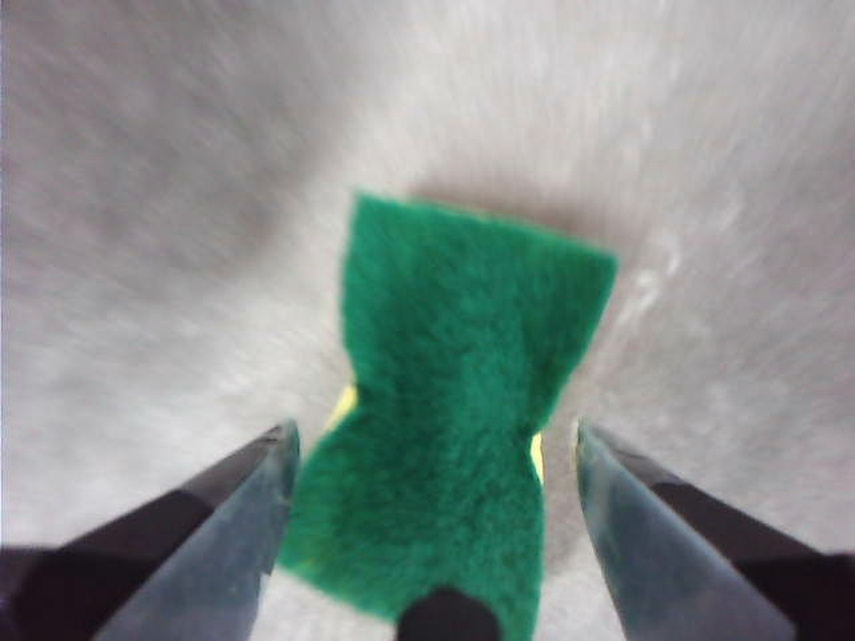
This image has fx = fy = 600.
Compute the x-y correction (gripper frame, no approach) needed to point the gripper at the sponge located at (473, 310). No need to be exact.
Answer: 1 centimetre right, then 2 centimetres up
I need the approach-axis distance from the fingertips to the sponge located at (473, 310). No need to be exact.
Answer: roughly 2 centimetres
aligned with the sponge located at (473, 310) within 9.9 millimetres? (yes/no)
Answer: no
